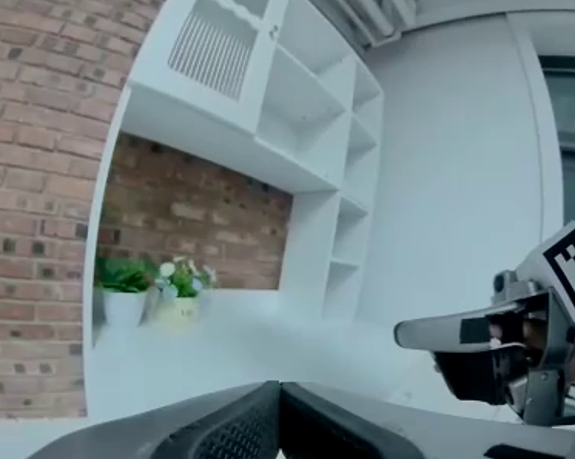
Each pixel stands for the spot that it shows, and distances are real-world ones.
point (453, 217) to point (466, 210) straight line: 7.2 centimetres.
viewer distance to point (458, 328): 14.7 centimetres.
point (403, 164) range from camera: 127.5 centimetres.
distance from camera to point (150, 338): 44.3 centimetres.
